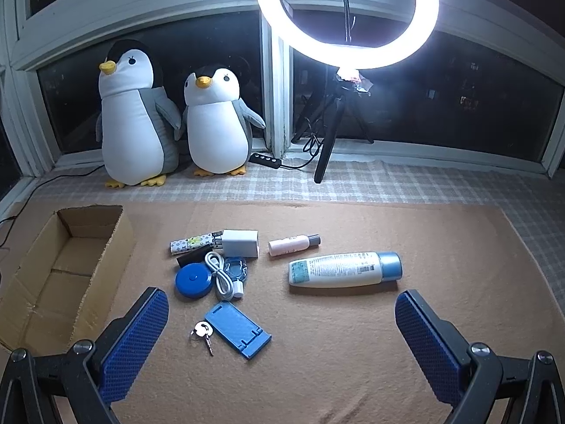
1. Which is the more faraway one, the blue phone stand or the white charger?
white charger
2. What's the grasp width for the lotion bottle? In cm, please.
4.4
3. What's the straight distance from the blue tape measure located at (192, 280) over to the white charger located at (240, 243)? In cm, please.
8.0
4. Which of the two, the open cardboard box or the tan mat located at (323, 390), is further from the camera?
open cardboard box
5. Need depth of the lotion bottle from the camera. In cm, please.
31.9
